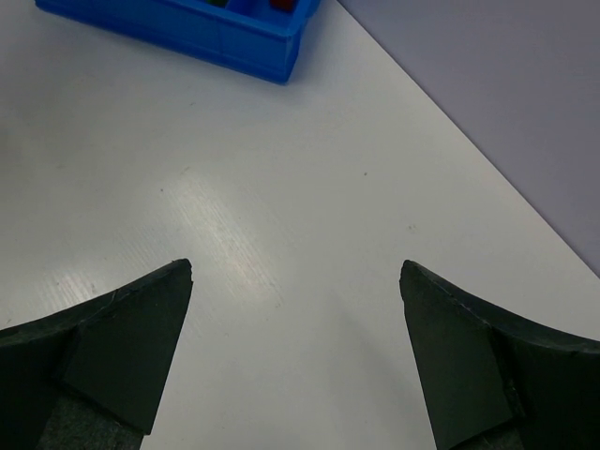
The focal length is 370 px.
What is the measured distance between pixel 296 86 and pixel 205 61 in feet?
0.394

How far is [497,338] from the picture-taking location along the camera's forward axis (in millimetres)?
75

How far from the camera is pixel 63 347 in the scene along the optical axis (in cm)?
7.4

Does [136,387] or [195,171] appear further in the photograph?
[195,171]

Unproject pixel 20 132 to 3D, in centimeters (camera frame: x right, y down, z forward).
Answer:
(-32.2, -10.1, 40.7)

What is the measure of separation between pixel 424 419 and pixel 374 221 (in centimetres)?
20.6

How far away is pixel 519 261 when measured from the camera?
0.420 metres

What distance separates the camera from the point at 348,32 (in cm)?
50.7

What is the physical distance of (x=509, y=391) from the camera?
0.068 meters

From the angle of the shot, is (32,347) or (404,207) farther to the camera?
(404,207)

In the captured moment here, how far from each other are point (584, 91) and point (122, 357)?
0.418 m

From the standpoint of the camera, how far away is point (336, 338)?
370mm

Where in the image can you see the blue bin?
(234,42)

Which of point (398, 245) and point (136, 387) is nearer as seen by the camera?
point (136, 387)

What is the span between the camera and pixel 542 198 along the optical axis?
1.418ft

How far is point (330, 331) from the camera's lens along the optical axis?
37.2cm

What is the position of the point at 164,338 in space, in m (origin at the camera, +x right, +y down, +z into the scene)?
(-0.048, 0.039, 0.123)

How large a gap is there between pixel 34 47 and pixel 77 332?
52.3 centimetres
